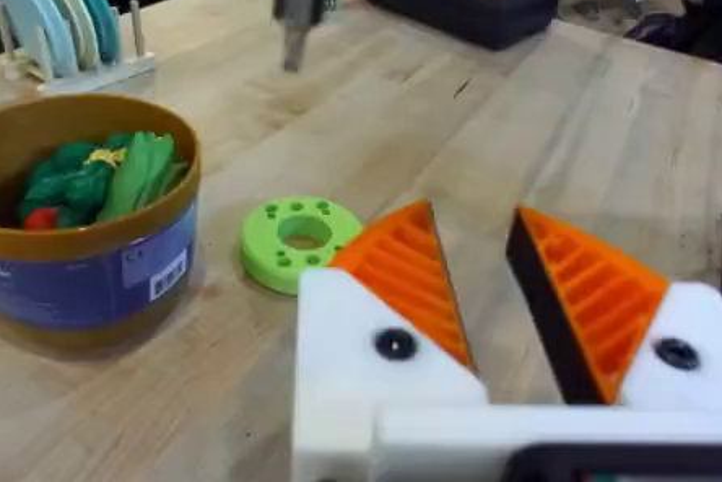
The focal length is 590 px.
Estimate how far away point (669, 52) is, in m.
0.855
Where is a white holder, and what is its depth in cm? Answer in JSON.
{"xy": [28, 61], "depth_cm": 59.0}
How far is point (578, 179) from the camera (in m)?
0.545
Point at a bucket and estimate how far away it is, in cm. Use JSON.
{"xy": [82, 285], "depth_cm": 29.5}
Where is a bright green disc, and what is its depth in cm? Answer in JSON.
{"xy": [298, 228], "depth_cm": 42.9}
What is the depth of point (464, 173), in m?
0.534
